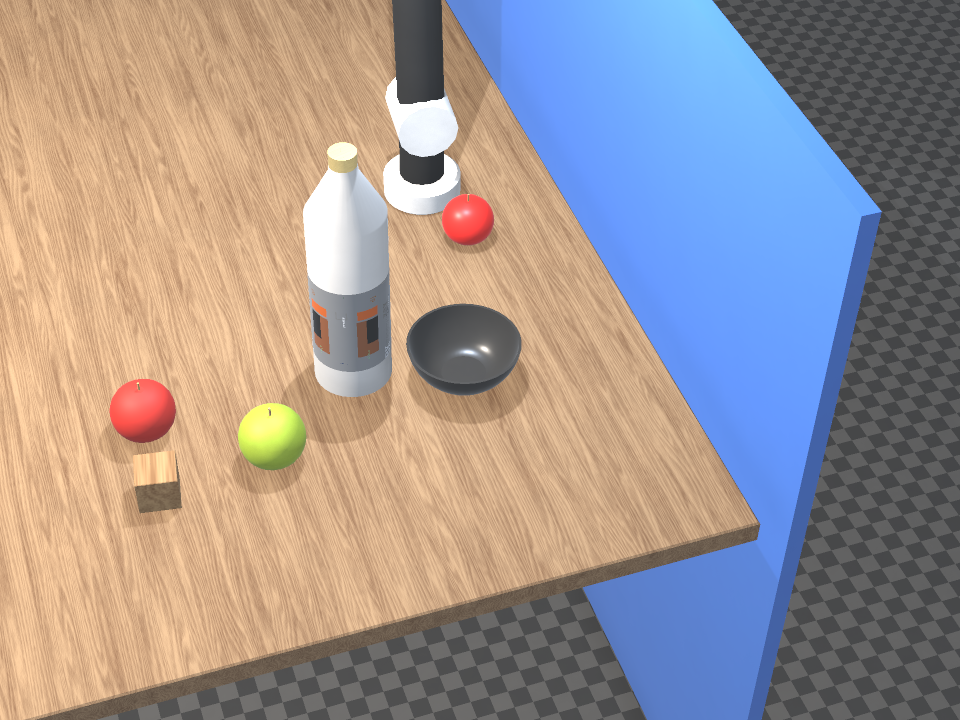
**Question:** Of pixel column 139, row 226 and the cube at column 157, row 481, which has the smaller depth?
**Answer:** cube at column 157, row 481

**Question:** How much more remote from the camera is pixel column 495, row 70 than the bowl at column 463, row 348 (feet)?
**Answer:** 1.6

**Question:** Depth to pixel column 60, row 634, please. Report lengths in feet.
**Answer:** 5.4

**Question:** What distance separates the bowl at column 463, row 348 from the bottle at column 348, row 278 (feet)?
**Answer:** 0.7

